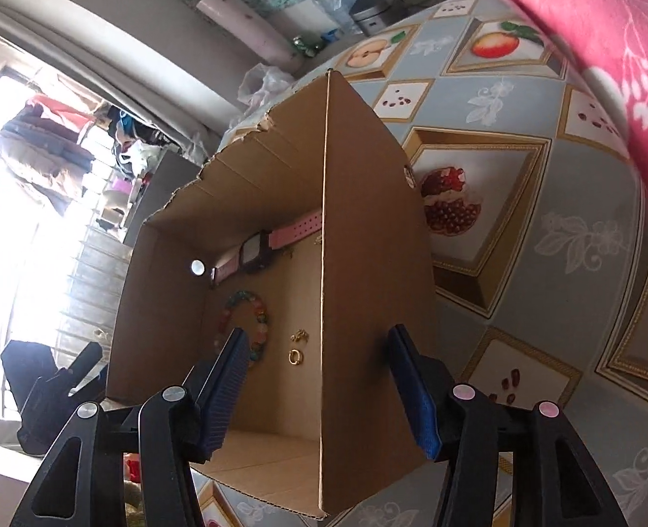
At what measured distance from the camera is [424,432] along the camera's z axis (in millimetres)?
72

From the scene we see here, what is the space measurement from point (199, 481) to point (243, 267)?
0.266 meters

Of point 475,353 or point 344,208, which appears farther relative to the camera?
point 475,353

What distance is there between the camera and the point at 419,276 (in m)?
0.167

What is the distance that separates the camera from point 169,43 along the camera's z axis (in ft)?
3.928

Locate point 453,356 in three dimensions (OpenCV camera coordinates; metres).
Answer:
(0.080, 0.057, 0.168)

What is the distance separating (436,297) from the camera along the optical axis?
0.623 ft

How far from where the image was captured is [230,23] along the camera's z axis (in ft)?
4.280

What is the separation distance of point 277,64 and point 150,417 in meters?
1.981

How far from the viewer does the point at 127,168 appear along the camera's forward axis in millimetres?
1456

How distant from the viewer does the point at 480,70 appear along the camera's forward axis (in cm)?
21.8

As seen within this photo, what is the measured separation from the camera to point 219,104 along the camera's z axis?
153.4 centimetres

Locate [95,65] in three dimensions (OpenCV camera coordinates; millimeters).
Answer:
(-1301, -1132, 1071)

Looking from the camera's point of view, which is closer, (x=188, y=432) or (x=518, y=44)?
(x=188, y=432)

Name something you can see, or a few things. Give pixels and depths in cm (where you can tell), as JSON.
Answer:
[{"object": "multicoloured bead bracelet", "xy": [256, 311]}, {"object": "pink-strapped watch", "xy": [256, 252], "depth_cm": 30.6}, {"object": "gold ring", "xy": [296, 357]}, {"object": "open cardboard box", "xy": [375, 282], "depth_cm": 12.6}, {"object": "pink floral blanket", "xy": [606, 35]}]

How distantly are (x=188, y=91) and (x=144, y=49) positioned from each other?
0.399 meters

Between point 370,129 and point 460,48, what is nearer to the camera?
point 370,129

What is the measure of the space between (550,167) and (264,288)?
0.893ft
